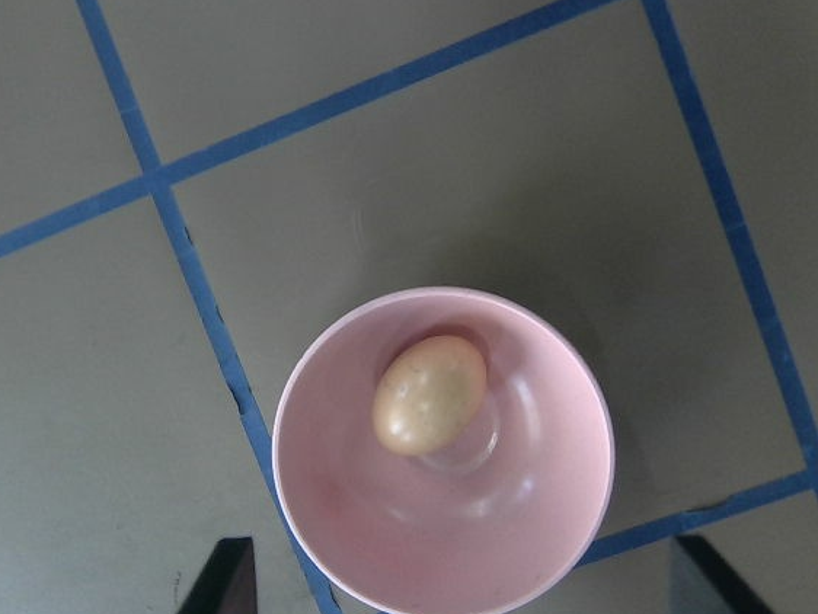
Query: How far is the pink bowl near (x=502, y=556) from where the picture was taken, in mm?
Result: About 287 mm.
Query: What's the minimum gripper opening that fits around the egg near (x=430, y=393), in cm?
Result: Close to 5.8 cm.
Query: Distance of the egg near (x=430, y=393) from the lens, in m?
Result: About 0.284 m.
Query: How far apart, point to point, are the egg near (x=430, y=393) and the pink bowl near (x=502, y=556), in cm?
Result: Estimated: 7.6 cm.
